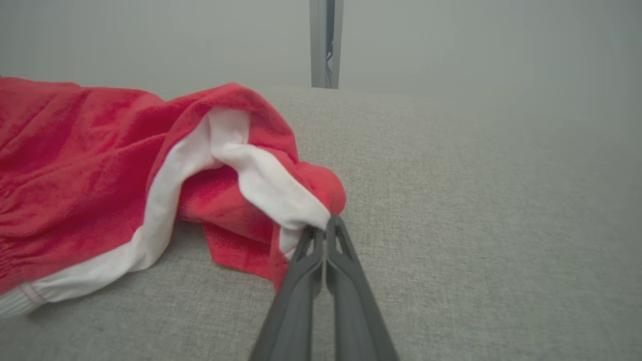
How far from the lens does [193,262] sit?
13.0 cm

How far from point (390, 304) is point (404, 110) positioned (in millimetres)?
223

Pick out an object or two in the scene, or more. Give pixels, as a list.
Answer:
- white band (261,185)

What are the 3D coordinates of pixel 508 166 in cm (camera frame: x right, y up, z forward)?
(15.5, 2.7, 20.1)

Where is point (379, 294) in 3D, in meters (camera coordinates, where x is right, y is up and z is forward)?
(0.029, -0.046, 0.121)

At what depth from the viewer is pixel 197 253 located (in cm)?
13.4

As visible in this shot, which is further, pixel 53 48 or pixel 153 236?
pixel 53 48

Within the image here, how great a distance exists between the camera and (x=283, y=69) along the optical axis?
59.8 cm

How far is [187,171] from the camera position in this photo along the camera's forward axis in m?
0.11

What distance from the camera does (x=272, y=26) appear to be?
0.54 m

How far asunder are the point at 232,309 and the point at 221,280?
1.7 cm

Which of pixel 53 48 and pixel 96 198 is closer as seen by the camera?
pixel 96 198

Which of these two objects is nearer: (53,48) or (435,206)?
(435,206)

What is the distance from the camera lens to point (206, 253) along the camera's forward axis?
0.439 ft

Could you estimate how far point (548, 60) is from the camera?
497 mm

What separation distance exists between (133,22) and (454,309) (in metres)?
0.82

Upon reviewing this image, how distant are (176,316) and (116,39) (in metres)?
0.79

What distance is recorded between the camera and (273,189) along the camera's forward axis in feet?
0.31
